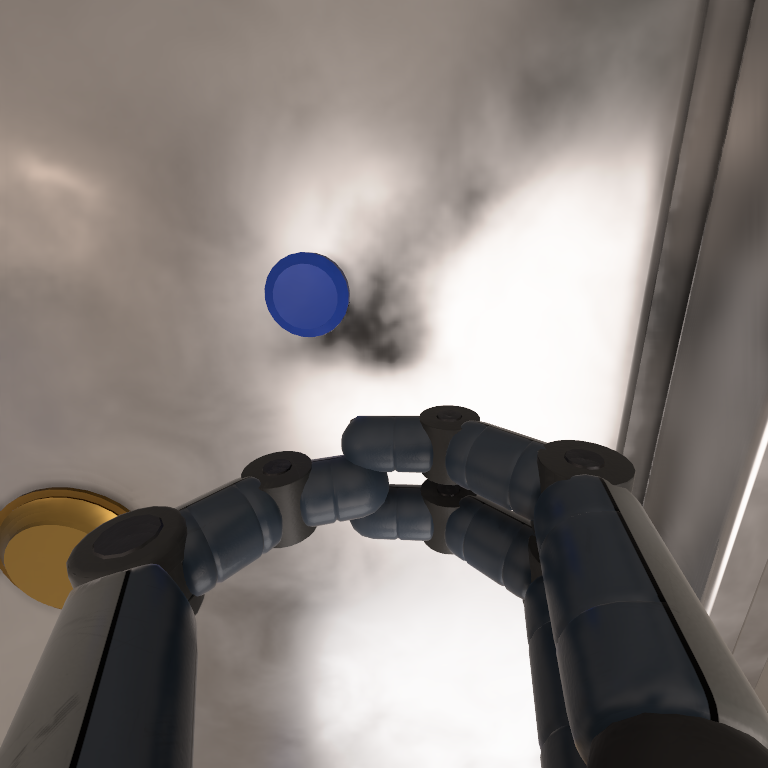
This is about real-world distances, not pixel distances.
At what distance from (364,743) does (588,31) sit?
42.2 centimetres

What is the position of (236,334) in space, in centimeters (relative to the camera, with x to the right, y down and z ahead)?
(-6.6, -2.2, 16.6)

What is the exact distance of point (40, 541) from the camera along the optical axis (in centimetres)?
18.4

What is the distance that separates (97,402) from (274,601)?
0.480 ft

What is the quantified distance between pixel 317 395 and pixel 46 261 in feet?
0.406

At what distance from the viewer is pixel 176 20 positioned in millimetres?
129

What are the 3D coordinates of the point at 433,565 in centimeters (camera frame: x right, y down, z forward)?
(2.9, 10.6, 21.6)

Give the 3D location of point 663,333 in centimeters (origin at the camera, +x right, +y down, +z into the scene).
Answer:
(13.7, -2.5, 18.1)

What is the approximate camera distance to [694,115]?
0.151 metres

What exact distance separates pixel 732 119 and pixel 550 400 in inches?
5.21

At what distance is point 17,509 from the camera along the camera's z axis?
18.6cm

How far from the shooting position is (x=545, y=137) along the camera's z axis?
0.147 metres

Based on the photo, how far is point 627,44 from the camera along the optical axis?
138 mm

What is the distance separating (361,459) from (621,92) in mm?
171

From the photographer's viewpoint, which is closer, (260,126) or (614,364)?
(260,126)

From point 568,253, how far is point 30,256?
226 mm

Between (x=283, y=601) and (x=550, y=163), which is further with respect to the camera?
(x=283, y=601)

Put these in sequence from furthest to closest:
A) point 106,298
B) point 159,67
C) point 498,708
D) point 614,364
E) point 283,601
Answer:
point 498,708 → point 283,601 → point 614,364 → point 106,298 → point 159,67

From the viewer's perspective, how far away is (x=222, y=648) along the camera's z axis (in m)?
0.230

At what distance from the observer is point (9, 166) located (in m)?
0.141

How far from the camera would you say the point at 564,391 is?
18.4cm

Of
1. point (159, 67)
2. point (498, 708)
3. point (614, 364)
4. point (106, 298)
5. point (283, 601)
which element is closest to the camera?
point (159, 67)

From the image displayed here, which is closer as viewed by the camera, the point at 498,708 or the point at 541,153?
the point at 541,153
